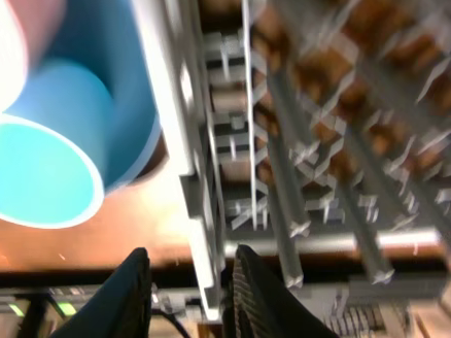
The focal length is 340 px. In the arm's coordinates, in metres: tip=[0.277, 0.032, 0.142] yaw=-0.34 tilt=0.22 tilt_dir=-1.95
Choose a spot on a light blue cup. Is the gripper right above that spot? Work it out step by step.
Light blue cup: at (21, 159)
Going straight down, the gripper lands at: (185, 160)
Error right in the image ≈ -0.097 m
Error up in the image ≈ -0.038 m
Image right, in the arm's axes = (cos(yaw), sin(yaw)) = (cos(-0.34), sin(-0.34)) = (0.943, -0.333)
Image up, in the arm's axes = (-sin(yaw), cos(yaw)) = (0.333, 0.943)
Move = error right × image right + error up × image up = -0.097 × (0.943, -0.333) + (-0.038) × (0.333, 0.943) = (-0.104, -0.004) m
Goal = tip + move = (0.277, 0.032) + (-0.104, -0.004) = (0.173, 0.028) m
Length of the move = √((-0.104)² + (-0.004)²) = 0.104 m
Lined up (within 0.02 m)? 0.104 ≥ 0.02, so no
